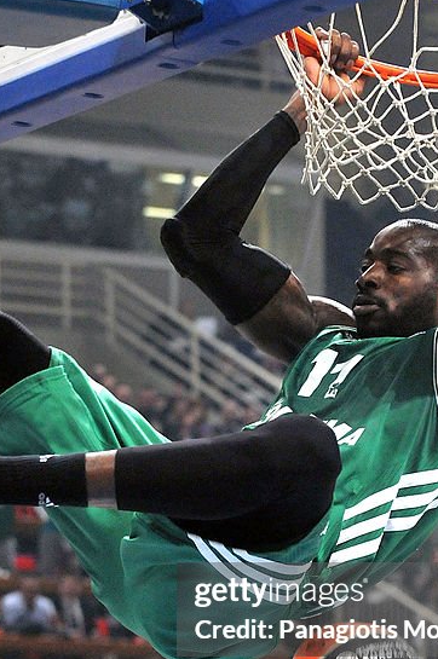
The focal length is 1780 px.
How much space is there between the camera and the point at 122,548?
4009 mm

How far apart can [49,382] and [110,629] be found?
27.1ft

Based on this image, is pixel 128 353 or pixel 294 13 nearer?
pixel 294 13

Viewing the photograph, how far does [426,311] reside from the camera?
4.32m

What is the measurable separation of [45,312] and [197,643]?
10.1 metres

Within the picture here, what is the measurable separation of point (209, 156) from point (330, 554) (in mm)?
10661

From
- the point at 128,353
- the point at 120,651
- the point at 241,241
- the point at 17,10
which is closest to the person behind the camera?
the point at 17,10

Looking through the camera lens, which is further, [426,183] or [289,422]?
[426,183]

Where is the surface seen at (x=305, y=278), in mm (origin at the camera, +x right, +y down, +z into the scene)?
(638, -374, 13132)

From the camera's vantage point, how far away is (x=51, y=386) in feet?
12.8

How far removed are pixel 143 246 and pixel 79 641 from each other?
4205mm

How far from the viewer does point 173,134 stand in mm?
14529

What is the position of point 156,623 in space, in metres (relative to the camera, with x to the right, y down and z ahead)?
(-0.14, 0.68, 4.07)

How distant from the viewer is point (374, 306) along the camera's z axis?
4.30 meters

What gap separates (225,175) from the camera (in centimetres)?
441

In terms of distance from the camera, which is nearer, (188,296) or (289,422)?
(289,422)

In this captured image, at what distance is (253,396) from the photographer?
44.5 feet

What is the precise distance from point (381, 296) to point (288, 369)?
30 centimetres

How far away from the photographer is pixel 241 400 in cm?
1359

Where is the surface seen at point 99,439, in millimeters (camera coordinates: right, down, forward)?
(-268, 248, 4005)

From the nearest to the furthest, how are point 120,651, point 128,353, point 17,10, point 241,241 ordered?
1. point 17,10
2. point 241,241
3. point 120,651
4. point 128,353

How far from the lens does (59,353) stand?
157 inches

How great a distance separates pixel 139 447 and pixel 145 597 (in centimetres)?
60
